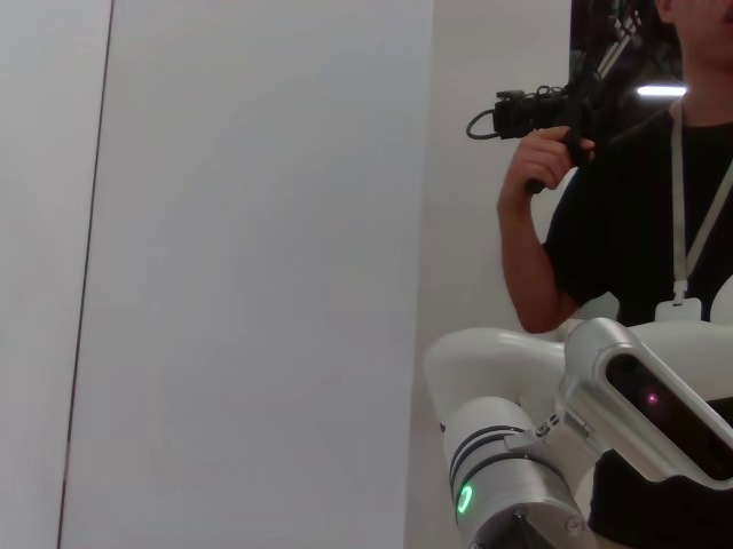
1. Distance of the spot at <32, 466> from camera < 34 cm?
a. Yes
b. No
b
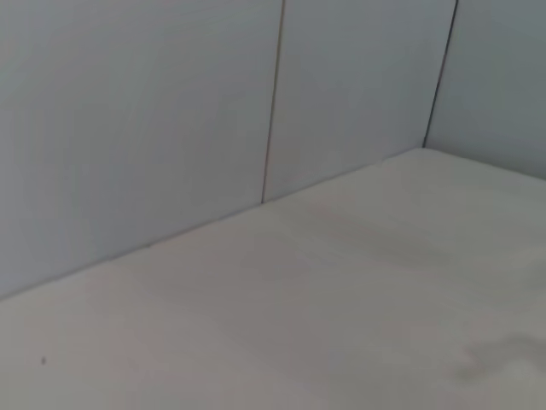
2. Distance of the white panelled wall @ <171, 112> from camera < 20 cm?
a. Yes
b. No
b
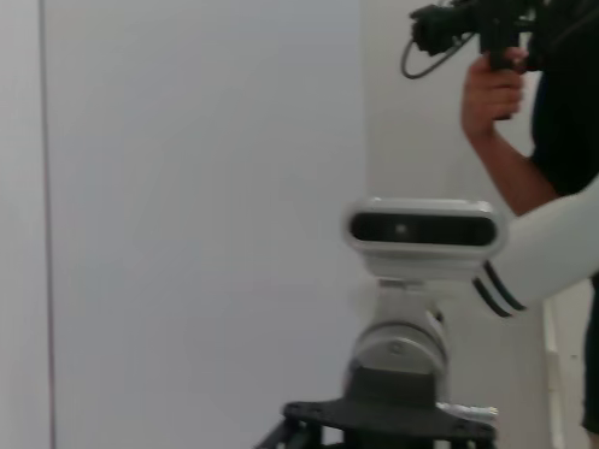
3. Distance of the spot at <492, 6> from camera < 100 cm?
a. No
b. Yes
b
